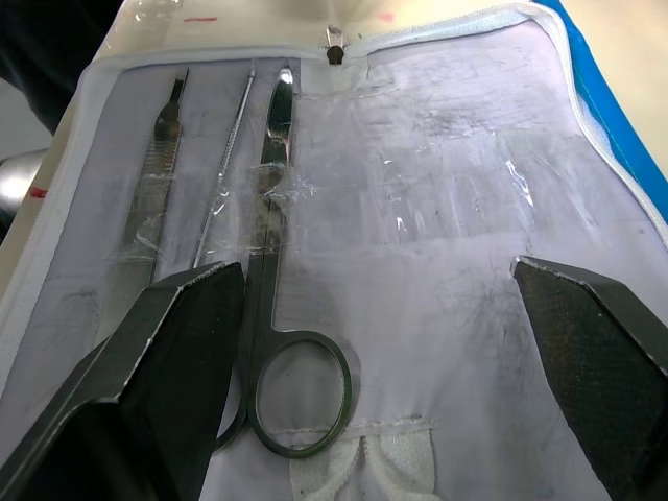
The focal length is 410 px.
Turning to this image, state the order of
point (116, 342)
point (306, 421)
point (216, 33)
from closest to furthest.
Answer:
1. point (116, 342)
2. point (306, 421)
3. point (216, 33)

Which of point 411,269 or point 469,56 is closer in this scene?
point 411,269

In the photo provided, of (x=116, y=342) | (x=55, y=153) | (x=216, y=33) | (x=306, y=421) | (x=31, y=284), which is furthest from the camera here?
(x=216, y=33)

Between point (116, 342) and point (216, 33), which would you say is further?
point (216, 33)

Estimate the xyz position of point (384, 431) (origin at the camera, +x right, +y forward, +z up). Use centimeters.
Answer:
(1.0, 8.4, -3.8)

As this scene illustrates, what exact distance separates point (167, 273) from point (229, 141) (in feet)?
0.16

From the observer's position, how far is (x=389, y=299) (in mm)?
98

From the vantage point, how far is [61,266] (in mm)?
112

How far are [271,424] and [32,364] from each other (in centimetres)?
6.2

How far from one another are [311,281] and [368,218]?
23mm

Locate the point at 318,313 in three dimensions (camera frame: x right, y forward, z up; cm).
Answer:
(-0.4, 9.8, -1.6)

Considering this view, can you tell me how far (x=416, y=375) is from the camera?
89 mm

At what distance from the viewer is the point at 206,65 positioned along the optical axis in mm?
153

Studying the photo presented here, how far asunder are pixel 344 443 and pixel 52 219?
0.355 ft

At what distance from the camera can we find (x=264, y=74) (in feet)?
0.48

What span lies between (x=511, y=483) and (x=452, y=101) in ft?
0.35

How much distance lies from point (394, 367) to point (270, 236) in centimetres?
4.7

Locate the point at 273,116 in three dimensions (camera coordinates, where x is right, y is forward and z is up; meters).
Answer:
(-0.020, 0.135, 0.042)

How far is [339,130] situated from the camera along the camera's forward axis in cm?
12.9

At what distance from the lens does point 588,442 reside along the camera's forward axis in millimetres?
76

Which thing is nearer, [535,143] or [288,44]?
[535,143]

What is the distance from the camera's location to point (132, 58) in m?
0.16

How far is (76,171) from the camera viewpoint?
131 mm
